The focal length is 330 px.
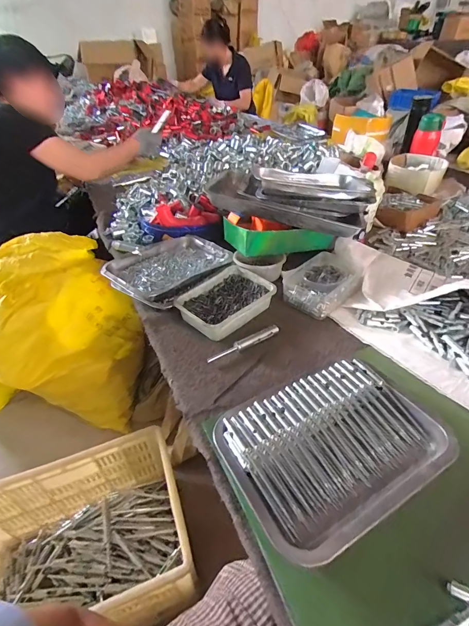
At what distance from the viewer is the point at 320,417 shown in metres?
0.429

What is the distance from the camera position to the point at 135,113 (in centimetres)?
223.9

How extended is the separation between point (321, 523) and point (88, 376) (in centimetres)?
92.5

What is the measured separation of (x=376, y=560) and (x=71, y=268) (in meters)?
0.987

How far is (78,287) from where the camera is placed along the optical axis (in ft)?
3.397

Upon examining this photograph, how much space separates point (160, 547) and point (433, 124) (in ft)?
4.895

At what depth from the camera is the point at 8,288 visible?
2.979 feet

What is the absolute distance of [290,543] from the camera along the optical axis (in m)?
0.327

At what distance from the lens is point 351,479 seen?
1.287 ft

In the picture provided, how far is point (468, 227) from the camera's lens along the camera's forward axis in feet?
2.885

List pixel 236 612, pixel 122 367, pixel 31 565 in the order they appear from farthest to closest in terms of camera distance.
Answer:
pixel 122 367, pixel 31 565, pixel 236 612

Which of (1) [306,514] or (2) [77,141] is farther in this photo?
(2) [77,141]

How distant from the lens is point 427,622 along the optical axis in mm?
304

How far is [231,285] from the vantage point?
0.702 metres

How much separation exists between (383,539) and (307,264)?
0.492m

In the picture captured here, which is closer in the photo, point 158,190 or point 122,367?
point 158,190

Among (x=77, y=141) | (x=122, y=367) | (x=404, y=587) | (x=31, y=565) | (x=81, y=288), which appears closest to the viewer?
(x=404, y=587)

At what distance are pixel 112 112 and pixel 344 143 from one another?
1.921 metres

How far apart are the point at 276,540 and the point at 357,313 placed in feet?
1.394

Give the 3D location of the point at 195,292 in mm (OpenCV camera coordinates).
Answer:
(-80, -42, 672)

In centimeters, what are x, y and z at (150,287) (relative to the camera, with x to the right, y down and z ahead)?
(-17.6, -5.4, 67.8)

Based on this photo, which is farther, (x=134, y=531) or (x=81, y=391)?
(x=81, y=391)

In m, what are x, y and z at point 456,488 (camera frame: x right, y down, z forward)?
(0.250, 0.197, 0.385)
